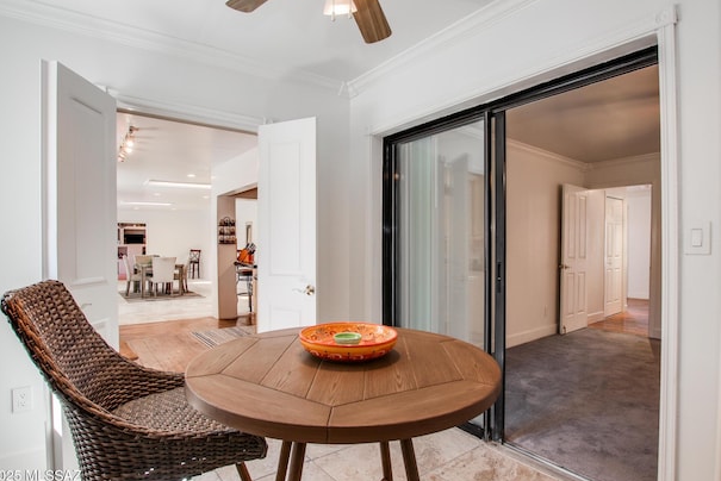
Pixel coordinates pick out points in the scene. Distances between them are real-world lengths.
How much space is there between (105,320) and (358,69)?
2.42m

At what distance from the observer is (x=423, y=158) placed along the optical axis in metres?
2.94

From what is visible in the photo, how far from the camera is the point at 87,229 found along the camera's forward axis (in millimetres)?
1994

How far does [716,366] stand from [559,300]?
4.05 m

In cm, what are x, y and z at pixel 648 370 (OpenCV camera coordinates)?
(286, 129, 371)

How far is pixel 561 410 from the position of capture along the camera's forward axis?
2809mm

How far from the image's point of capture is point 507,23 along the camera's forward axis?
2100mm

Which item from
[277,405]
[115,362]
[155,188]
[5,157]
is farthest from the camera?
[155,188]

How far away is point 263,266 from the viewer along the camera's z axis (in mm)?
2813

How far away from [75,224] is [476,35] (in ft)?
8.00

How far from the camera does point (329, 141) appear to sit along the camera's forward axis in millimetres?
3151

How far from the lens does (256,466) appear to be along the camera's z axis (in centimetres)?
208

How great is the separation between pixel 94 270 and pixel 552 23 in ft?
8.95

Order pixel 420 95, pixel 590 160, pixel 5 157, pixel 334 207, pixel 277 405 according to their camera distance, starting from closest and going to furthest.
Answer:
1. pixel 277 405
2. pixel 5 157
3. pixel 420 95
4. pixel 334 207
5. pixel 590 160

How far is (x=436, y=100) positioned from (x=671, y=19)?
1234mm

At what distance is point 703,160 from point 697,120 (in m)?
0.16

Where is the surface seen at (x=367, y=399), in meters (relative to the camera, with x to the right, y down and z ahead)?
(0.02, 0.39, 0.93)

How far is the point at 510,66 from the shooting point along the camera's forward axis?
81.9 inches

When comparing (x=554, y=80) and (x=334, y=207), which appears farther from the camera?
(x=334, y=207)

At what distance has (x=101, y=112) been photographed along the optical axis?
2123 millimetres

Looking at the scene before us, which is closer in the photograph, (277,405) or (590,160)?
(277,405)

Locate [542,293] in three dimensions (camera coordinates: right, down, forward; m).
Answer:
(2.40, 0.70, 4.93)

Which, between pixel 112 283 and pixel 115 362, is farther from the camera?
pixel 112 283
